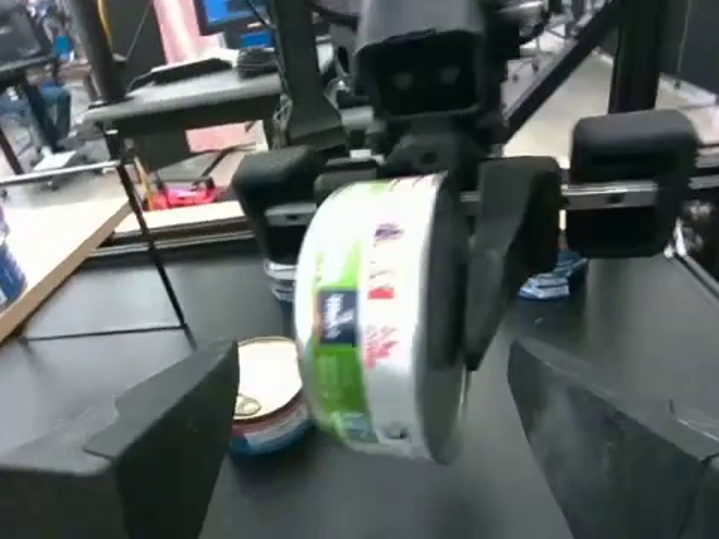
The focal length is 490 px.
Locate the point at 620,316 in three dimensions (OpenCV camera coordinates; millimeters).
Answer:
(222, 40, 422)

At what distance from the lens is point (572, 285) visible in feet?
1.492

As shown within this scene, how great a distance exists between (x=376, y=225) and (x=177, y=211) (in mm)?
715

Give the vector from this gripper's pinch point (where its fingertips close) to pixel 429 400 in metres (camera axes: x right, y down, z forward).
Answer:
(0.013, 0.012, 0.010)

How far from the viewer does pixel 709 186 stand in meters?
0.562

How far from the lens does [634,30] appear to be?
0.496 m

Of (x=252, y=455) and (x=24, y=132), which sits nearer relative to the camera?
(x=252, y=455)

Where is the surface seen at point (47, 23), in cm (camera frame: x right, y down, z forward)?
(-242.8, -191.8, 361.5)

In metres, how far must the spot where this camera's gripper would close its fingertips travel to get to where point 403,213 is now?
0.037

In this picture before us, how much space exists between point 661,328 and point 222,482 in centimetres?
36.2

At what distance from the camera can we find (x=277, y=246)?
0.829 ft

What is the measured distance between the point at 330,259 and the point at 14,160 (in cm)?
461.7

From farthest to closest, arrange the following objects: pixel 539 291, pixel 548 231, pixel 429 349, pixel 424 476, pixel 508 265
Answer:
pixel 539 291
pixel 424 476
pixel 548 231
pixel 508 265
pixel 429 349

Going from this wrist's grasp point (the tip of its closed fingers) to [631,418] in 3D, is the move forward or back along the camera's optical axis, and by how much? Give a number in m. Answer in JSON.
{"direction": "back", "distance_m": 0.039}

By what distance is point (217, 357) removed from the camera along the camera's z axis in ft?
0.299

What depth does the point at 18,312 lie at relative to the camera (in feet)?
0.942

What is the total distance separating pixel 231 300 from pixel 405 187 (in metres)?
0.429

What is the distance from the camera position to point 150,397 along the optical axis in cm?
7.2

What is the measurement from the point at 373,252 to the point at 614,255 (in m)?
0.147

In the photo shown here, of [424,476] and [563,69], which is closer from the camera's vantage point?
[424,476]

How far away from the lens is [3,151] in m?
3.693

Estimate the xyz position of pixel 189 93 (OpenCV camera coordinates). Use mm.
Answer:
(-323, -334, 901)

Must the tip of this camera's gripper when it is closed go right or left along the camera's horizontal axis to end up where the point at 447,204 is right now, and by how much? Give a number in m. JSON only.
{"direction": "right", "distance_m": 0.020}

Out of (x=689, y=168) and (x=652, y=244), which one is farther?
(x=652, y=244)

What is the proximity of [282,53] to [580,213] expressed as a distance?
0.386 metres

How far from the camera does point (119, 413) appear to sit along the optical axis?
6.6cm

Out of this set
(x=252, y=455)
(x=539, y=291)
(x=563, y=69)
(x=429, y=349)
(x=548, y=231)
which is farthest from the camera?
(x=563, y=69)
